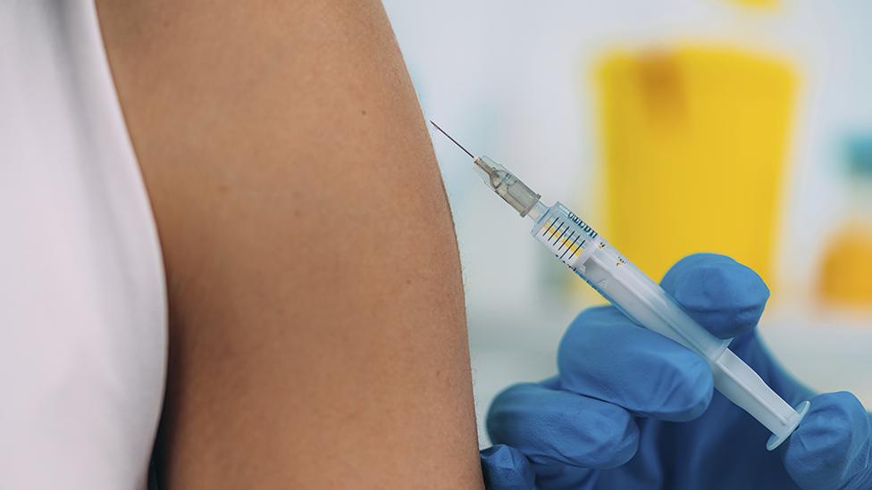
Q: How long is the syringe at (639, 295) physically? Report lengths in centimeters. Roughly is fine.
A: 12 centimeters
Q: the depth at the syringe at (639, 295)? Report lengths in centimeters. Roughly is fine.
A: 30 centimeters
